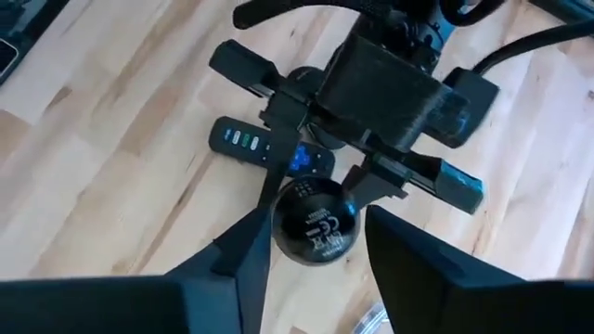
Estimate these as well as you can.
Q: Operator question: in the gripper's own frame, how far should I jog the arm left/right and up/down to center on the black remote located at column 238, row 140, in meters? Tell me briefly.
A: Move 0.074 metres to the left and 0.030 metres down.
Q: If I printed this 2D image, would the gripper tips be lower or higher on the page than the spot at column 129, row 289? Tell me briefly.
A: In the 2D image, the gripper tips appear higher than the spot at column 129, row 289.
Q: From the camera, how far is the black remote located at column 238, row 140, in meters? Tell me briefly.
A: 0.320 metres or so.
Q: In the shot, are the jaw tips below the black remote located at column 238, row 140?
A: Yes.
